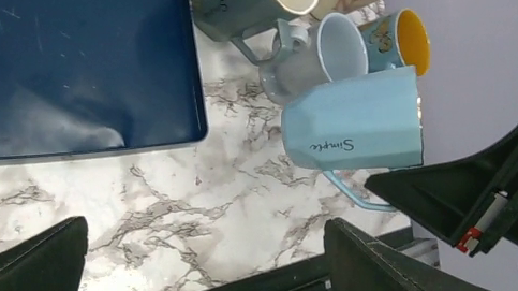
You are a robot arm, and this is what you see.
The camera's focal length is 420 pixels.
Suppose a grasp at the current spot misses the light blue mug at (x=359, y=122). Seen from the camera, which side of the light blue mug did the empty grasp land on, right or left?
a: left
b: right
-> a
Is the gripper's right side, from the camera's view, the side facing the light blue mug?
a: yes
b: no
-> a
